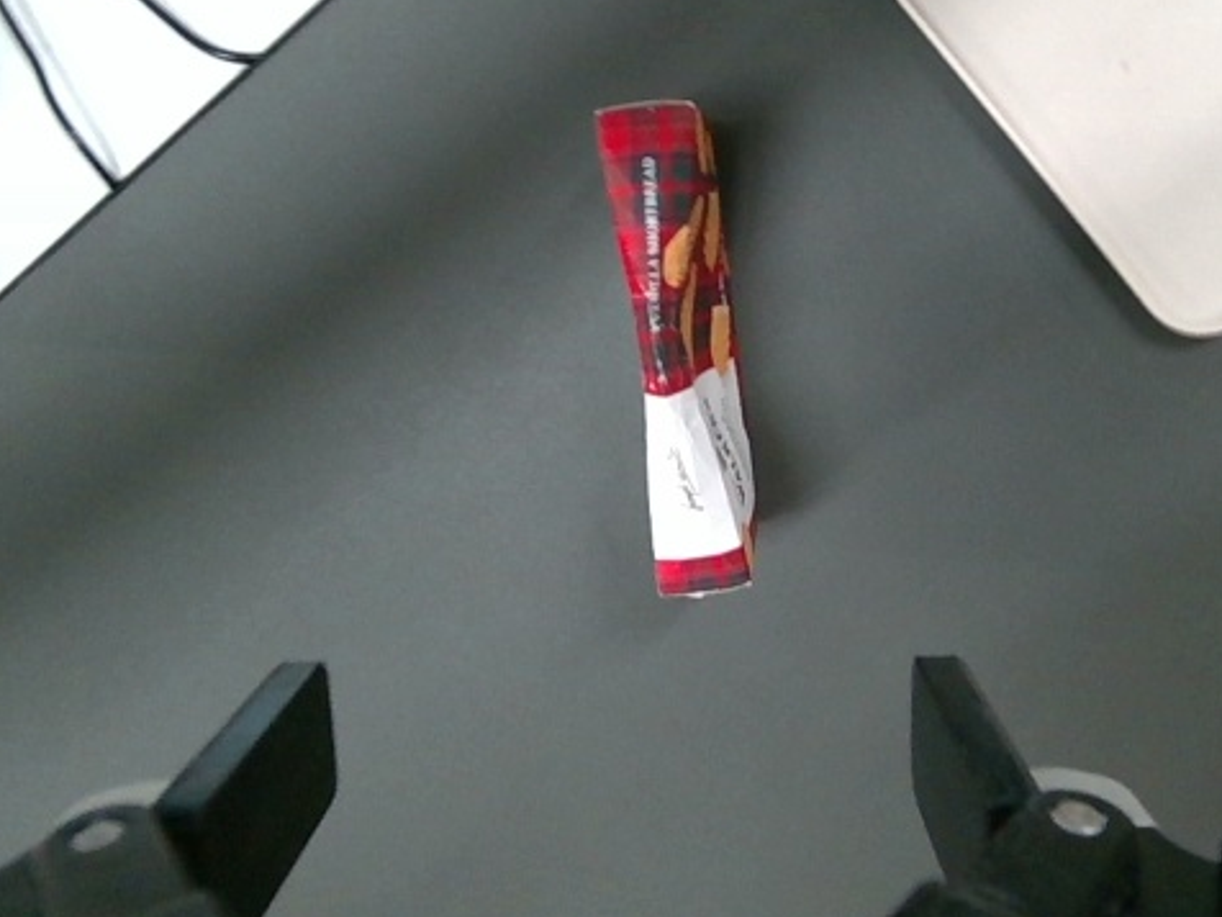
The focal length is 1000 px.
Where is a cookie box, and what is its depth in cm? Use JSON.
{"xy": [686, 348], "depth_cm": 42.9}
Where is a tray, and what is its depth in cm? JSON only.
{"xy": [1220, 6], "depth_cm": 48.7}
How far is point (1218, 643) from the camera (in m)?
0.523
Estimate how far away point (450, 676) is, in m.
0.548
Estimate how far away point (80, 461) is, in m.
0.546
